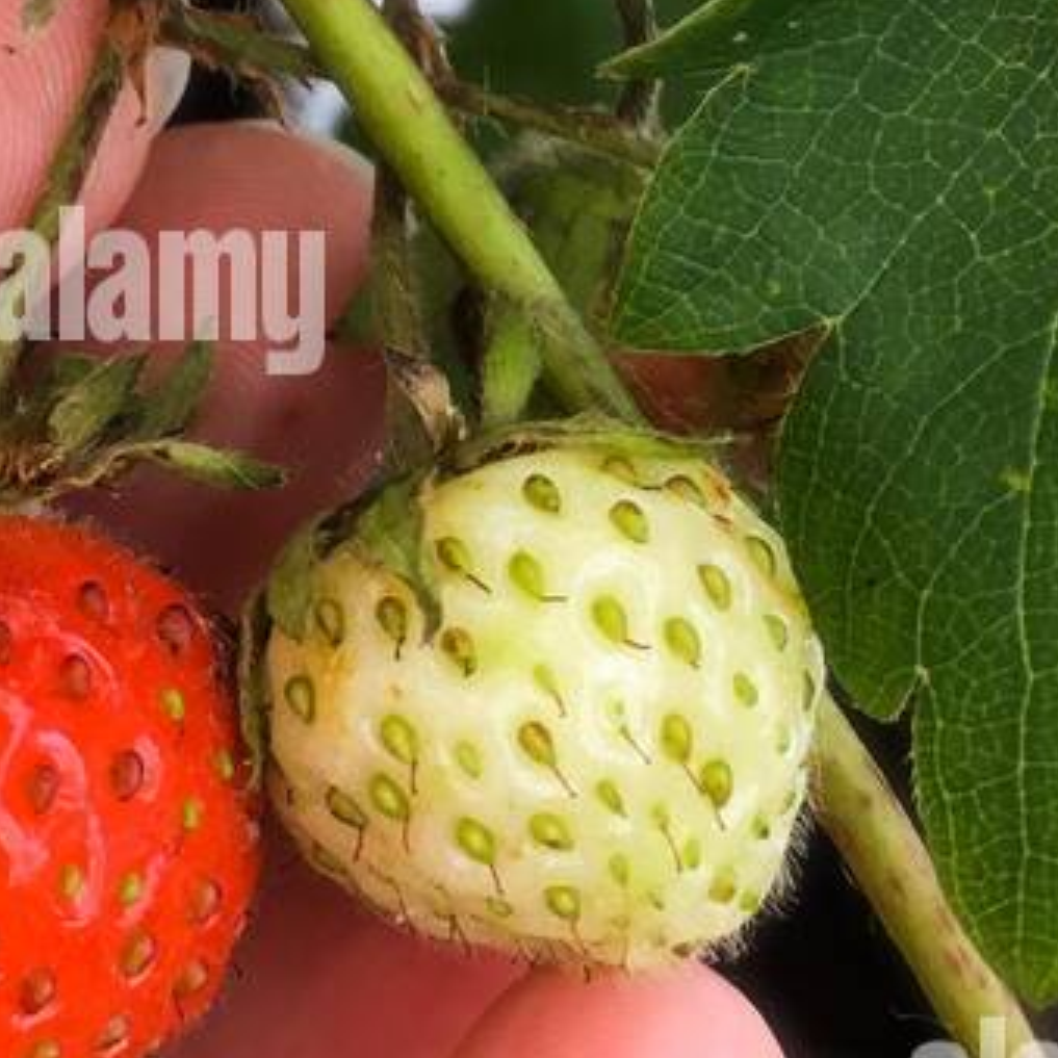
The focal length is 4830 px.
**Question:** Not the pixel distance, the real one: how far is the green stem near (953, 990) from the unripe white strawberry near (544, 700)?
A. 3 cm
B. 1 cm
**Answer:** A

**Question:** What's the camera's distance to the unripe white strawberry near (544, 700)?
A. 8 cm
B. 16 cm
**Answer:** B

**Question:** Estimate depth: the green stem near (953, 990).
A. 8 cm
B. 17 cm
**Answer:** B

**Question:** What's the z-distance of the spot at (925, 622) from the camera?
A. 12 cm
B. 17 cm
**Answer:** B

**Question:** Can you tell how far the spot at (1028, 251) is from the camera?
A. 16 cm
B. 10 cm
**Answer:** A

